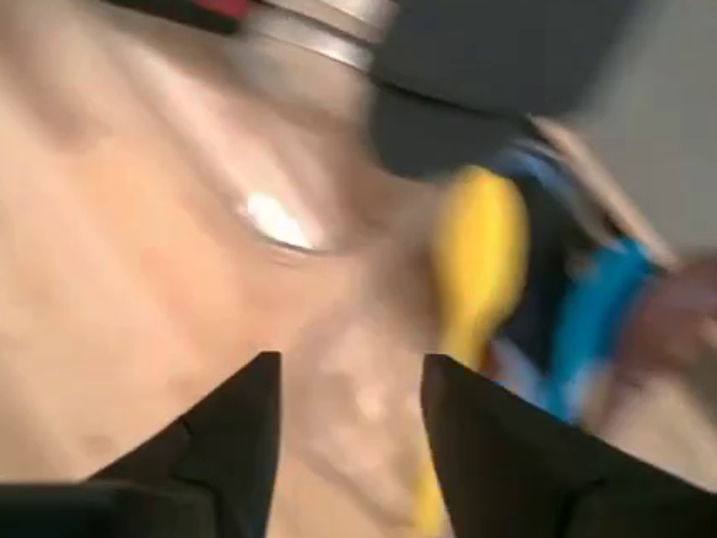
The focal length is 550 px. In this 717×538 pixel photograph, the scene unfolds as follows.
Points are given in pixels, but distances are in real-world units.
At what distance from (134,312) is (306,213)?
0.382ft

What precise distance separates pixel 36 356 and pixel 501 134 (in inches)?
10.46

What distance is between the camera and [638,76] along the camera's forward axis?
1.401 metres

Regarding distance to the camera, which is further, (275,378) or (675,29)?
(675,29)

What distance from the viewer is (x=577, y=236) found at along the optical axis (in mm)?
235

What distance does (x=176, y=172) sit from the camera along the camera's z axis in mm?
321

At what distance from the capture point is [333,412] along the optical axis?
1.032 feet

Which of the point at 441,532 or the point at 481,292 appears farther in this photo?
the point at 441,532

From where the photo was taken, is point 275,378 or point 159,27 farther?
point 159,27

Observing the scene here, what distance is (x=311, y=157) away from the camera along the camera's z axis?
337 millimetres

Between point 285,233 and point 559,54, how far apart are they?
6.79 inches

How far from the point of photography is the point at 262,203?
327mm

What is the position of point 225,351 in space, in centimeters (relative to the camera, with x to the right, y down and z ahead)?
(-7.7, 4.8, 30.9)

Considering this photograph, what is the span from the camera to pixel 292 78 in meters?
0.343

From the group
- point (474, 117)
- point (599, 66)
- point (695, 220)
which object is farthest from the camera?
point (695, 220)

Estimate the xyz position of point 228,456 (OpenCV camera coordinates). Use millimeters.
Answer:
(-15, 22, 63)

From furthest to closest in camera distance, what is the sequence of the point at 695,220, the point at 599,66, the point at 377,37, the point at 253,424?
the point at 695,220, the point at 377,37, the point at 599,66, the point at 253,424

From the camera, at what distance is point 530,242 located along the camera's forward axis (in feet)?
0.741

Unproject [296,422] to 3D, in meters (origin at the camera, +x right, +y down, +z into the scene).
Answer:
(-0.036, 0.088, 0.310)

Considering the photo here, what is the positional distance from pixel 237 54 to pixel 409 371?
22.1 cm

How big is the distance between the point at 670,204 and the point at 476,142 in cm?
131.8

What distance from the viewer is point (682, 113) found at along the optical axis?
1.402 m

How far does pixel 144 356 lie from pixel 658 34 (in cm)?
154.7
